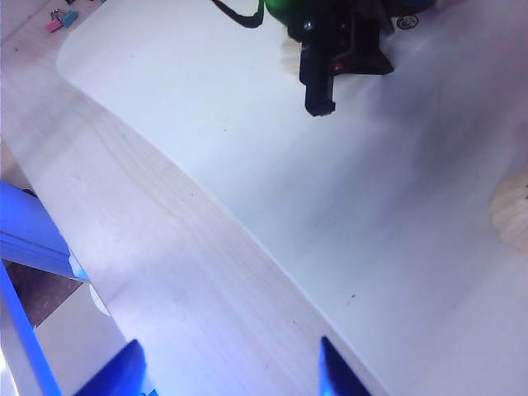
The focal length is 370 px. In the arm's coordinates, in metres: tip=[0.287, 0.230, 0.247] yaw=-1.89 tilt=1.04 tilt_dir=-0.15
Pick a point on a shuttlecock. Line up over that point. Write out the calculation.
Shuttlecock: at (510, 198)
Going straight down, the gripper lands at: (329, 372)
Offset right in the picture ≈ 0.125 m
Offset up in the picture ≈ 0.104 m
Picture right, in the arm's axes = (cos(yaw), sin(yaw)) = (cos(-1.89), sin(-1.89)) = (-0.314, -0.949)
Picture up, in the arm's axes = (-sin(yaw), cos(yaw)) = (0.949, -0.314)
Move = offset right * picture right + offset up * picture up = 0.125 * (-0.314, -0.949) + 0.104 * (0.949, -0.314) = (0.059, -0.151) m
Goal = tip + move = (0.287, 0.230) + (0.059, -0.151) = (0.346, 0.079) m
Distance to move = sqrt(0.059^2 + (-0.151)^2) = 0.162 m
Lined up before moving (within 0.02 m)? 0.162 >= 0.02, so no
